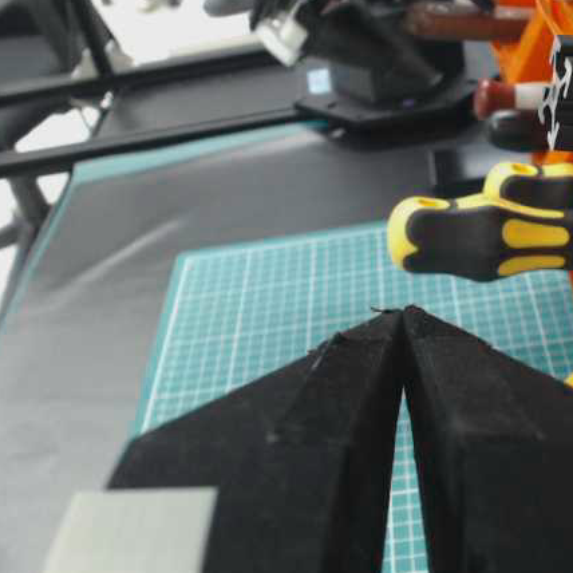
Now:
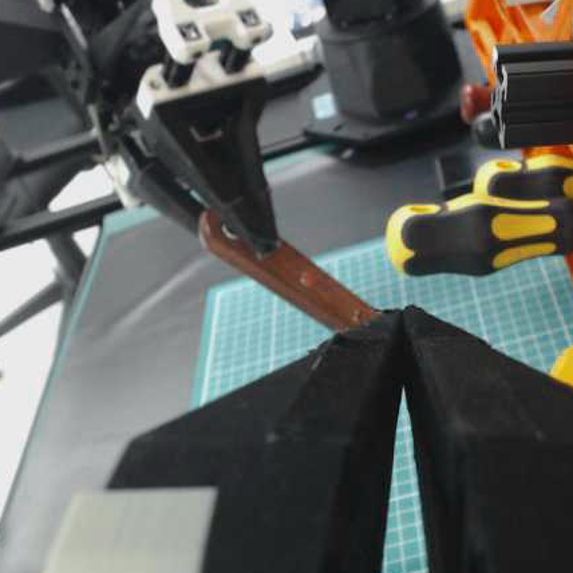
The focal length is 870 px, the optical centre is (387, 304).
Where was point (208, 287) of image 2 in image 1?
[177, 251]
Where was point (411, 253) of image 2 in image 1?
[414, 249]
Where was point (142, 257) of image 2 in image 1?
[111, 212]
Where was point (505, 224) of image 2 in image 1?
[516, 230]
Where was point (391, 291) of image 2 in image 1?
[369, 281]
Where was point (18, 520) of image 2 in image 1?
out of view
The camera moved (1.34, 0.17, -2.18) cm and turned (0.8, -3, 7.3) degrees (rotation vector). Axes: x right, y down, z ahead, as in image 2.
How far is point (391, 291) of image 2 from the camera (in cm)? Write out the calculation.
Match in image 1: (369, 281)
Lens distortion: small
Corrected for the turn = (369, 281) rotated by (-0.8, 3, -7.3) degrees = (412, 293)
Shift in x = 412 - 391 = 21 px
Pixels from centre = 412 - 387 = 25 px
Depth = (focal length × move right - pixels from centre × move ahead) / shift = (870 × 1.34 - 25 × (-2.18)) / 21 = (1165.8 - (-54.5)) / 21 = 1220.3 / 21 = 58.1 cm
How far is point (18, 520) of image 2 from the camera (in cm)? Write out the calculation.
Match in image 1: out of view, so can't triangulate
Estimated depth ≈ 51.5 cm
